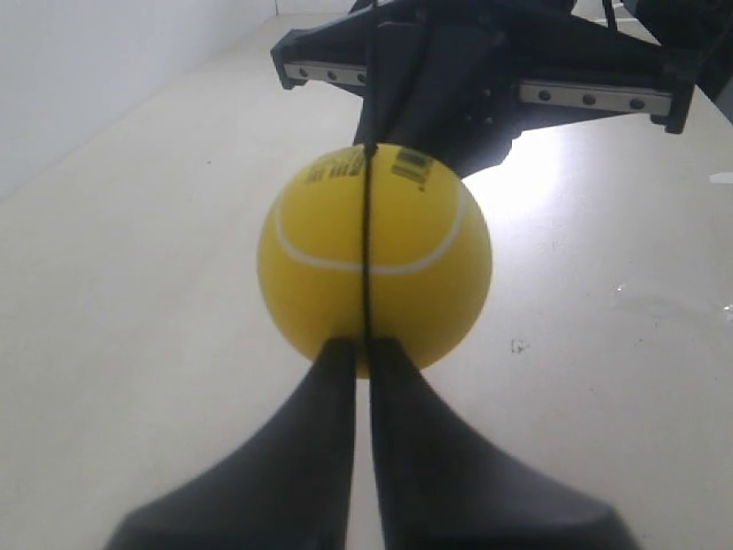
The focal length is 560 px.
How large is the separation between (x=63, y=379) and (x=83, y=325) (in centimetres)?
4.8

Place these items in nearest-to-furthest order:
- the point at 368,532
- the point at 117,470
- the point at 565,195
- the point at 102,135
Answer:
the point at 368,532
the point at 117,470
the point at 565,195
the point at 102,135

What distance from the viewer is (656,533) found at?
23.7 centimetres

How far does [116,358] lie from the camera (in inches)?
13.67

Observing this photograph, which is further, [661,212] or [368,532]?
[661,212]

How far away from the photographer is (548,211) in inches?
17.73

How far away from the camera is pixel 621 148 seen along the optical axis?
532 millimetres

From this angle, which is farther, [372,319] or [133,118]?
[133,118]

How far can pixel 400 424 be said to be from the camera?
80mm

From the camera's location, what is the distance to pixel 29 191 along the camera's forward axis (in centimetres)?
54.1

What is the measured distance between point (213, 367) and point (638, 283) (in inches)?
10.79

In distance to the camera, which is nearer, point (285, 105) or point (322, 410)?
point (322, 410)

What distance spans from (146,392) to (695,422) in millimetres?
290

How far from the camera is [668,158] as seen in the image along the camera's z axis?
0.508 m

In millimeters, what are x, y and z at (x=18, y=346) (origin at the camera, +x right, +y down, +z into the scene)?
(-220, 62, 363)

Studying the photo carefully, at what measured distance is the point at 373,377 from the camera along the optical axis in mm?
99

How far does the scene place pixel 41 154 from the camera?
0.564 meters

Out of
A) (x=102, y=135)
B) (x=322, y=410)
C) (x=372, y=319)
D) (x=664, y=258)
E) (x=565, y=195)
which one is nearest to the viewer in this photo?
(x=322, y=410)

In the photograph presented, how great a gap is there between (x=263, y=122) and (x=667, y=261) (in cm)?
44.3

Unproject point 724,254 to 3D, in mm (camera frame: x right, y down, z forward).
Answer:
(245, 4, 387)

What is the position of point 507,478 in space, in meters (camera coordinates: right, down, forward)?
(0.016, 0.026, 0.065)

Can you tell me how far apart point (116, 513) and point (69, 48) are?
491 mm

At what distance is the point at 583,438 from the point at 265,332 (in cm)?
19.1
